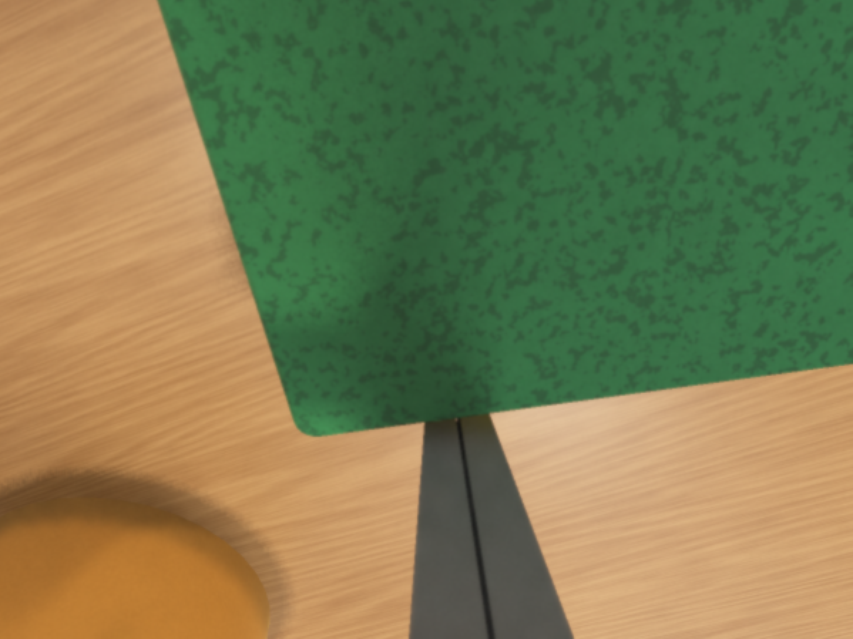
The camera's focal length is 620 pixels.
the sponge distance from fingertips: 2 in.
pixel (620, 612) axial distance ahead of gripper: 1 in.
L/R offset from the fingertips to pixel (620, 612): 2 in to the right.
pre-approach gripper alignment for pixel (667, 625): 3 in to the right, 4 in down.
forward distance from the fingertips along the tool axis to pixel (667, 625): 1 in.
